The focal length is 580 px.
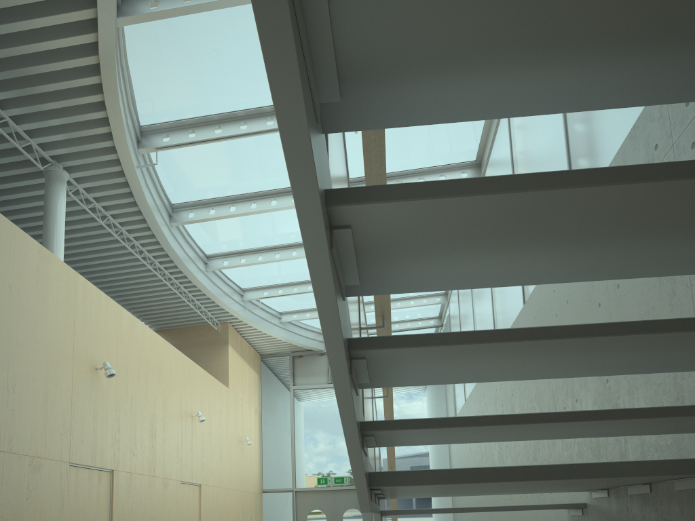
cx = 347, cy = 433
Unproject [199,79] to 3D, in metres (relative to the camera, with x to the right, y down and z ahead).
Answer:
(-1.52, -3.63, 5.91)

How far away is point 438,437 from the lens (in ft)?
7.46

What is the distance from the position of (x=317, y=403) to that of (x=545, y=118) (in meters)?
10.3

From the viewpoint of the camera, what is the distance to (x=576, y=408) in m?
4.36

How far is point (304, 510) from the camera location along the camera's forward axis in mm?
14432

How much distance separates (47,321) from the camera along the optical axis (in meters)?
5.64

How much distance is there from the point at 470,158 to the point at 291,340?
677cm

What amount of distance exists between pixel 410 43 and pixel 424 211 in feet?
0.99

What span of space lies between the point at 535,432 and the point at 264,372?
13163 mm

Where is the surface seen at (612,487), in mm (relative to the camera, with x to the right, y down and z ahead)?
(1630, 335, 3545)

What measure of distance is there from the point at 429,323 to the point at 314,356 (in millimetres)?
3089

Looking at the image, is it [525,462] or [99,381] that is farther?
[99,381]

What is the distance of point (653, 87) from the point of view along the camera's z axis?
1074 millimetres

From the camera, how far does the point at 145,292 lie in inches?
399

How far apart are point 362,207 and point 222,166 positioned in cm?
715

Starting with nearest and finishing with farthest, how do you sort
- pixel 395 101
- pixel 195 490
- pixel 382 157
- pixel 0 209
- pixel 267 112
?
1. pixel 395 101
2. pixel 382 157
3. pixel 267 112
4. pixel 0 209
5. pixel 195 490

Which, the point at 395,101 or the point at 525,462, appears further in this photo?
the point at 525,462

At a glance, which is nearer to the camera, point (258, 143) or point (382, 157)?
point (382, 157)

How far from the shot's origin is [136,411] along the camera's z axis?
7.50 m

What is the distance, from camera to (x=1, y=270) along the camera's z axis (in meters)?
4.99

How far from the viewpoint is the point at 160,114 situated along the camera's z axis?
6.36 metres

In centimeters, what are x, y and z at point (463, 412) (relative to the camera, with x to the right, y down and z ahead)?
(224, -40, 1115)

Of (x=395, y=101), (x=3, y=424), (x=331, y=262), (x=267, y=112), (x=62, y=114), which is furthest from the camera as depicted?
(x=267, y=112)
